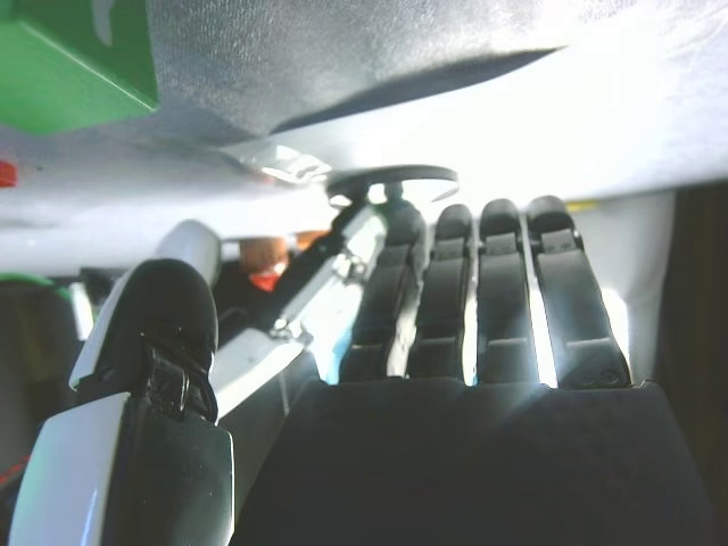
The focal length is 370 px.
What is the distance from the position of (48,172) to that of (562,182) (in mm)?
343

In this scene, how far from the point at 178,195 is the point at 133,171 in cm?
4.8

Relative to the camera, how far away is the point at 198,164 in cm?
16.9

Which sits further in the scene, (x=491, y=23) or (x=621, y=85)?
(x=621, y=85)

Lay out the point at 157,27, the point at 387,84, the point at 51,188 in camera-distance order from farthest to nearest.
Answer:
the point at 51,188, the point at 387,84, the point at 157,27

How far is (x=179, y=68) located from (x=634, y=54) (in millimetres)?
133

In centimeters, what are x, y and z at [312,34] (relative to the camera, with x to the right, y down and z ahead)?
(-1.8, -6.0, 8.9)

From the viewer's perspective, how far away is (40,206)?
203 millimetres

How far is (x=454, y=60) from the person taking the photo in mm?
107

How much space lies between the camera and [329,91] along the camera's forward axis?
0.383ft

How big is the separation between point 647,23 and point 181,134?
151 mm

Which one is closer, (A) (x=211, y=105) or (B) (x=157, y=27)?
(B) (x=157, y=27)

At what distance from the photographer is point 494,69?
11.4 centimetres

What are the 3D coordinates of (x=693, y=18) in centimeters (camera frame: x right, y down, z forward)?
(8.2, -7.1, 9.5)

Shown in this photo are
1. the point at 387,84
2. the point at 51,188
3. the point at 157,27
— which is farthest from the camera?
the point at 51,188

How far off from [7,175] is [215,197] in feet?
0.333

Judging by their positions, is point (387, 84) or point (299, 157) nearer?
point (387, 84)

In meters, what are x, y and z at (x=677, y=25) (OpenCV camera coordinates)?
(0.080, -0.071, 0.098)

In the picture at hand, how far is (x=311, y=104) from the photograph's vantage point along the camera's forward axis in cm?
12.4

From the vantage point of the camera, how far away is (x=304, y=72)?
104mm

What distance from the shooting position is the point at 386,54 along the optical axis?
10.0 centimetres

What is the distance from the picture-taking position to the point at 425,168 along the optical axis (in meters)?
0.219

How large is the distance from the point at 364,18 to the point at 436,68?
0.108 feet
